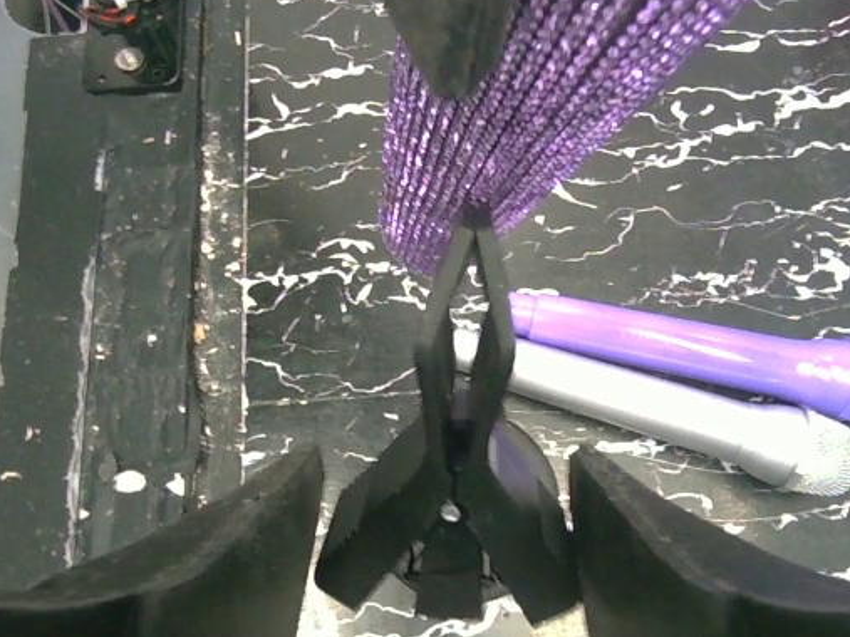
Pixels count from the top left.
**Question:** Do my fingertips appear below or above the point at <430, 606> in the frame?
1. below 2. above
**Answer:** 2.

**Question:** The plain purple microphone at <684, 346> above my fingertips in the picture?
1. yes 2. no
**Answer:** 1.

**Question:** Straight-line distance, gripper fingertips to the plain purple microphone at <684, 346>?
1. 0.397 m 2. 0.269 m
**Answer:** 2.

